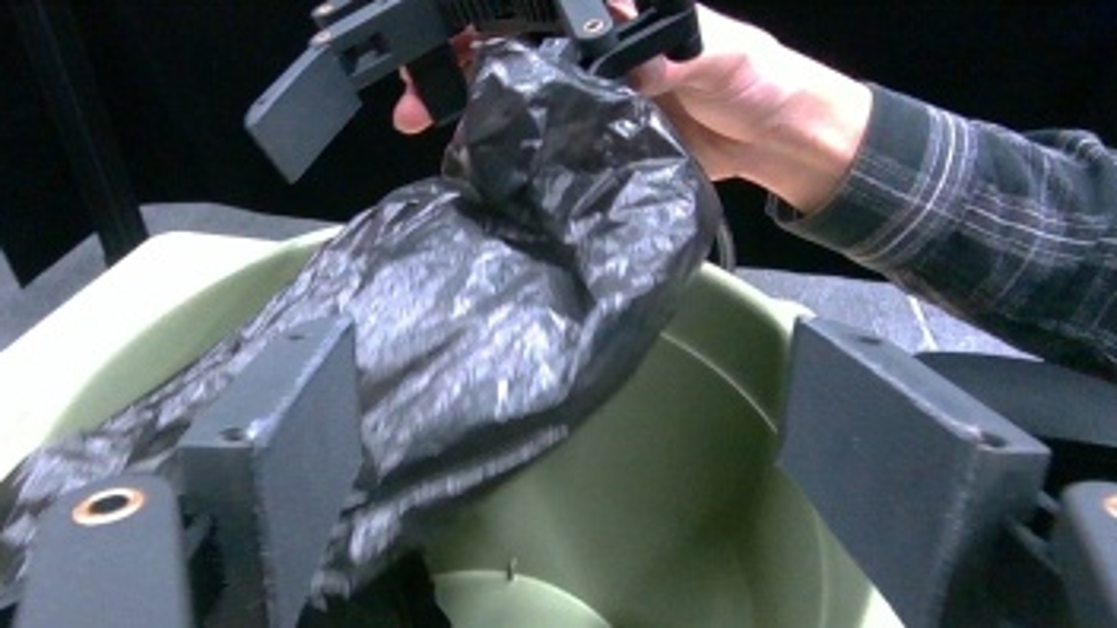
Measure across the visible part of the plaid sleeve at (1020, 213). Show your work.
Physical size ≈ 9.1 cm
Opposite edges: (971, 321), (1058, 131)
Apparent size = √((1058 - 971)² + (321 - 131)²) = 209 px
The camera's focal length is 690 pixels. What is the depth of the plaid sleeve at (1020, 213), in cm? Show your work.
Depth = focal length · physical size / apparent size = 690 · 9.1 / 209 = 30.0 cm
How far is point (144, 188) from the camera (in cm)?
168.9
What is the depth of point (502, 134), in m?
0.17
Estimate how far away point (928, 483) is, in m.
0.07
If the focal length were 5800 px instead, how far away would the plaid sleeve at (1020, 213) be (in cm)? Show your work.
Depth = focal length · physical size / apparent size = 5800 · 9.1 / 209 = 252.5 cm
